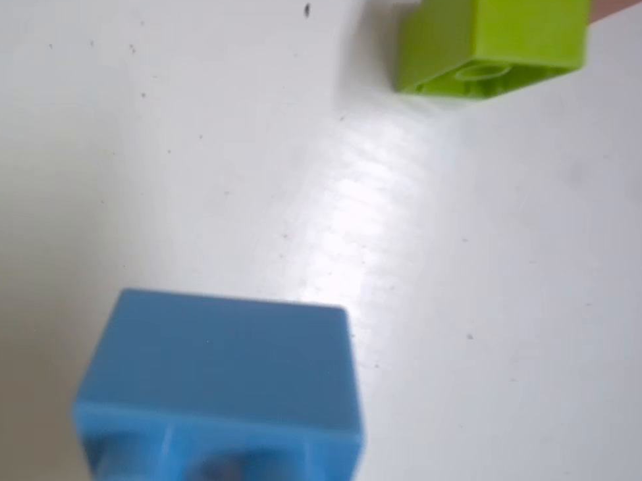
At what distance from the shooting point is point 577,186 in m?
0.17

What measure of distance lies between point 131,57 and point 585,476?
205 mm

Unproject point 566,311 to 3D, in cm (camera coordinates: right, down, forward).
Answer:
(8.1, 2.4, 17.4)

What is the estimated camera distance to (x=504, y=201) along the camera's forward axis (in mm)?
160

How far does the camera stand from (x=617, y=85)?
0.17m

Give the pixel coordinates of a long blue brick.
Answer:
[218, 423]

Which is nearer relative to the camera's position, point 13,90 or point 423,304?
point 13,90

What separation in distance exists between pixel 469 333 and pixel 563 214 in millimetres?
49

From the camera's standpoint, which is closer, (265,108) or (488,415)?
(265,108)

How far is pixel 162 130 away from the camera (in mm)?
114

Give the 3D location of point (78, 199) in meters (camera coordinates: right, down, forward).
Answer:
(-0.064, -0.010, 0.106)

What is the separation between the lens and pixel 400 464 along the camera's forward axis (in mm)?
152

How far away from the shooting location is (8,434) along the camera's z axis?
0.332 ft

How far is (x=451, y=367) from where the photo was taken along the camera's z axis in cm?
15.7

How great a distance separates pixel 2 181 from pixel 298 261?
0.08 metres

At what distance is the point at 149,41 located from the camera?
111 mm

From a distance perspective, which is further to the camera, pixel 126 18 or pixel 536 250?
pixel 536 250

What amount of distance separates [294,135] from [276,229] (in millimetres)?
25
